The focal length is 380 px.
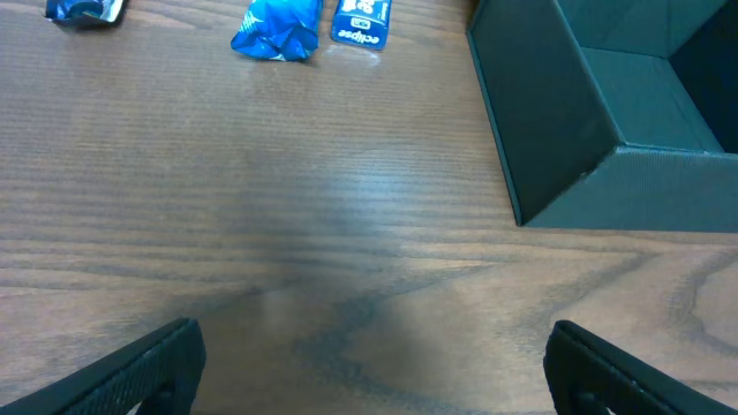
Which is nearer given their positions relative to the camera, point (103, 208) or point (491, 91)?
point (103, 208)

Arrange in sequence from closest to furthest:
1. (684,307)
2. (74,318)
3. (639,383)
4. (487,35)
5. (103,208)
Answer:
(639,383) < (74,318) < (103,208) < (684,307) < (487,35)

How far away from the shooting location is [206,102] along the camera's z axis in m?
0.228

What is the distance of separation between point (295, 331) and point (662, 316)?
0.677 feet

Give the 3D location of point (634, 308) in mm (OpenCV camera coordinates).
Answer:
(151, 58, 212)

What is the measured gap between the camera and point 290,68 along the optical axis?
0.253 meters

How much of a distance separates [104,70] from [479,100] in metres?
0.245

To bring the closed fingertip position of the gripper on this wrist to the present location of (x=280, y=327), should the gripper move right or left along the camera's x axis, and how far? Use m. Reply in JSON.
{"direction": "left", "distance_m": 0.041}

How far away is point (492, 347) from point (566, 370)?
0.355 feet

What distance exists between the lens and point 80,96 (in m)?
0.214

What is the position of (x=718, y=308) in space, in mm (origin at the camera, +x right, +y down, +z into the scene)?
(208, 61, 223)

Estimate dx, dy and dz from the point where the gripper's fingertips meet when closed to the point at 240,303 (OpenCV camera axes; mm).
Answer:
(-61, 12, 81)

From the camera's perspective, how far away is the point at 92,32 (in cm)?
23.8

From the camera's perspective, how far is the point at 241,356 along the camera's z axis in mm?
165

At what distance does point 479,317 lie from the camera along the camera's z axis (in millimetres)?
194

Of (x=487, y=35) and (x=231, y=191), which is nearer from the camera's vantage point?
(x=231, y=191)

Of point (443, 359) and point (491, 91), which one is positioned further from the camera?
point (491, 91)

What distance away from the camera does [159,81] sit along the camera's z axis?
0.229 meters

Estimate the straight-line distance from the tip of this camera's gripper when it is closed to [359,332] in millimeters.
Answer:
88

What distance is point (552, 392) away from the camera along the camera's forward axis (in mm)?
92

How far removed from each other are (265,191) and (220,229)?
3.1 cm

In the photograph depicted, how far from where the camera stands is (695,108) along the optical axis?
1.027 ft

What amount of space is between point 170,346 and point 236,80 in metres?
0.199

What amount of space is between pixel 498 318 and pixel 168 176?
0.625 feet

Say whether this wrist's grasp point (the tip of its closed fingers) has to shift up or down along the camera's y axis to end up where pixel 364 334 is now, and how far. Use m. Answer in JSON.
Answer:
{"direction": "down", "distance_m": 0.027}

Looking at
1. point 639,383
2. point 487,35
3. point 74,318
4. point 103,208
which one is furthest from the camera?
point 487,35

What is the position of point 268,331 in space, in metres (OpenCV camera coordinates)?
(-0.048, 0.057, 0.173)
